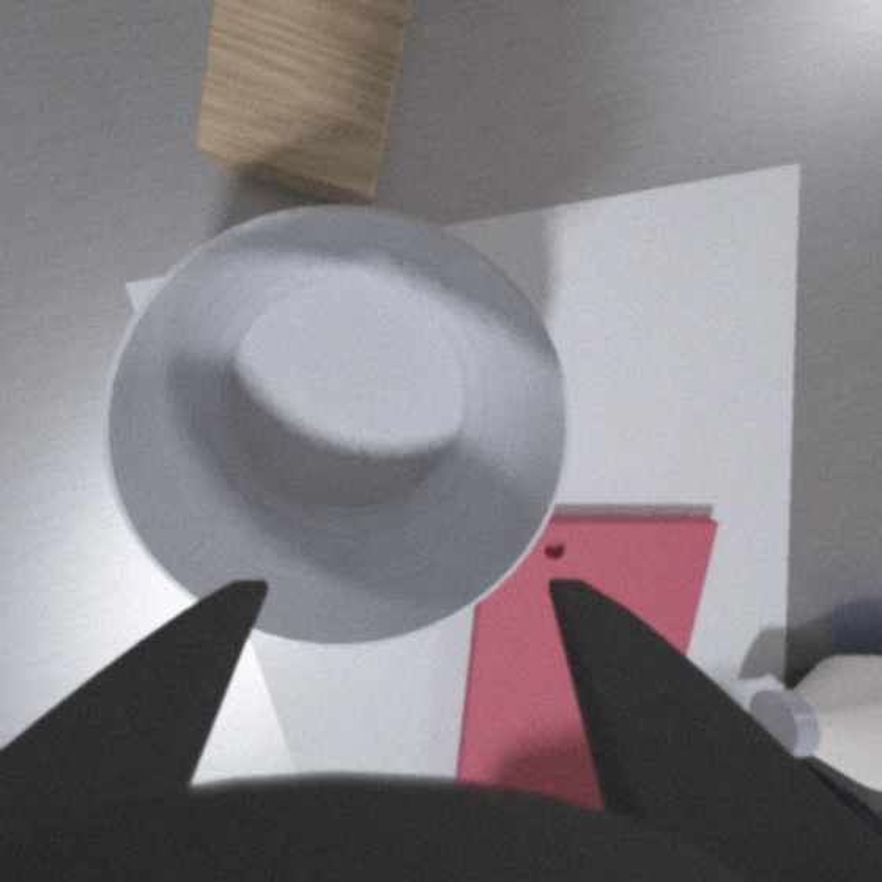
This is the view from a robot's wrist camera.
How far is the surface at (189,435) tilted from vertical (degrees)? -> about 17°
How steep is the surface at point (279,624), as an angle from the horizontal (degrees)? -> about 89°
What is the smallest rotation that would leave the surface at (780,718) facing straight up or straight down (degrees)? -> about 90°
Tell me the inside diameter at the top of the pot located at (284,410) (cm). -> about 12.3 centimeters
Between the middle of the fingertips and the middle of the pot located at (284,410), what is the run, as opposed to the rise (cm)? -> about 1.5 centimeters
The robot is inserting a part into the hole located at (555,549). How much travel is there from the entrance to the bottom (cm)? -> about 0.6 centimeters
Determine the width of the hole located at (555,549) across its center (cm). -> about 1.0 centimeters
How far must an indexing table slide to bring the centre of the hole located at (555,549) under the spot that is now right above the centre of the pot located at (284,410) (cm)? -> about 11.3 centimeters
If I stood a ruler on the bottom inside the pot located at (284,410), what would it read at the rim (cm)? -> about 6.9 centimeters
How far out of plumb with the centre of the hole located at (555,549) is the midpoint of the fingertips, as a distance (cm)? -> about 9.9 centimeters
